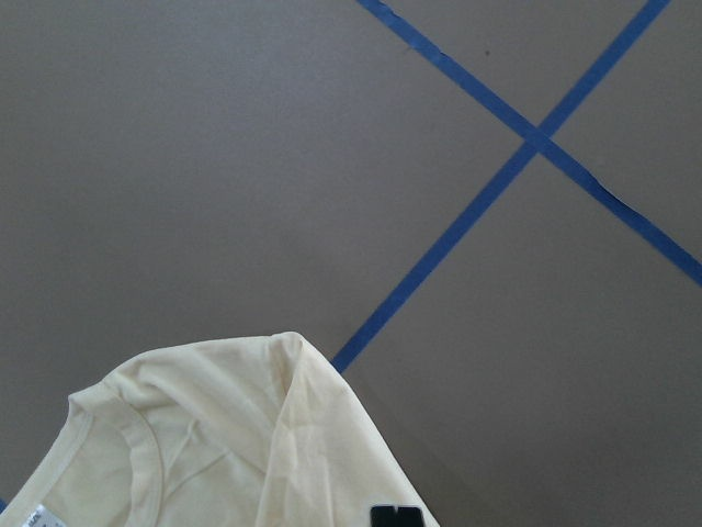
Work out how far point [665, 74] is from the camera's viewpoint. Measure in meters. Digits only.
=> 0.298
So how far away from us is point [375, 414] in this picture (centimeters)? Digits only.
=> 30.5
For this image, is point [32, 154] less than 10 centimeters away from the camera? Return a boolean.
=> False
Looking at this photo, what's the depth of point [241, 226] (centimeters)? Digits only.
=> 31.9
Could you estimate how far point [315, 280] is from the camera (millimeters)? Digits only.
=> 313
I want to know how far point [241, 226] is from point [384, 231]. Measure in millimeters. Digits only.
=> 89
